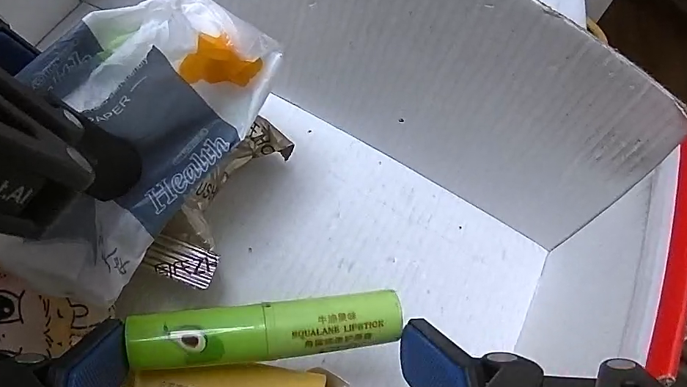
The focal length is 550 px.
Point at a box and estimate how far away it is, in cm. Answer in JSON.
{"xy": [484, 163], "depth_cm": 21.5}
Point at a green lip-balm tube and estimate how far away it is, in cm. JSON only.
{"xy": [309, 325], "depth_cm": 13.6}
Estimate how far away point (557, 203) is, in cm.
20.6
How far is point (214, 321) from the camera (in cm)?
13.7
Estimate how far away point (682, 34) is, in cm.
155.9
